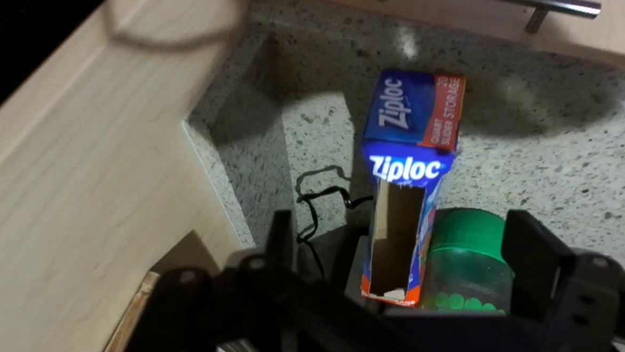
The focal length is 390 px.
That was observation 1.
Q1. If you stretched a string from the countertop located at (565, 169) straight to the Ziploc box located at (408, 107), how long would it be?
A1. Approximately 6.6 inches.

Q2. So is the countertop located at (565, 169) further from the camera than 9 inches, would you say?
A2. Yes.

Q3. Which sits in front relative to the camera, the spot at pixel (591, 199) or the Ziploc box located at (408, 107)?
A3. The Ziploc box located at (408, 107).

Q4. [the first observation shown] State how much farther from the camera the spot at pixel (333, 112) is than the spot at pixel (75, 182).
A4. Approximately 6.7 inches.

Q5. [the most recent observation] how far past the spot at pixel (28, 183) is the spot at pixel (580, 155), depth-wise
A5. Approximately 5.8 inches.

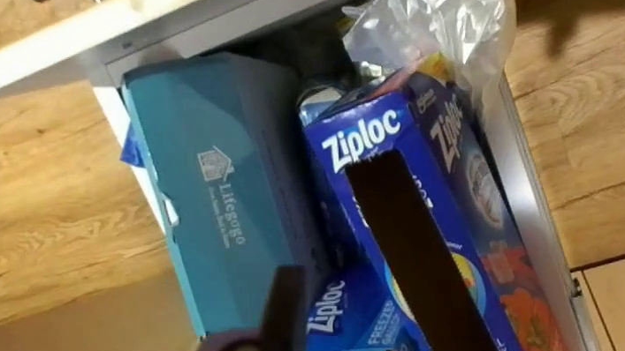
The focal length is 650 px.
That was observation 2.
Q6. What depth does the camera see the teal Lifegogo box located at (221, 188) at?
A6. Approximately 16.9 inches.

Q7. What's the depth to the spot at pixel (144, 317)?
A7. Approximately 34.5 inches.

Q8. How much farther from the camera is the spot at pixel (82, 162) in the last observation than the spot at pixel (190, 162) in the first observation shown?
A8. 31.5 inches.

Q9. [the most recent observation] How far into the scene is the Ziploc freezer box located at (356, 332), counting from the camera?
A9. Approximately 15.6 inches.

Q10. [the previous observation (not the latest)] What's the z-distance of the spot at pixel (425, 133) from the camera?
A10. Approximately 9.9 inches.

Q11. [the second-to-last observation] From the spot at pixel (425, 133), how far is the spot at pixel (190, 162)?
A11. Approximately 6.5 inches.

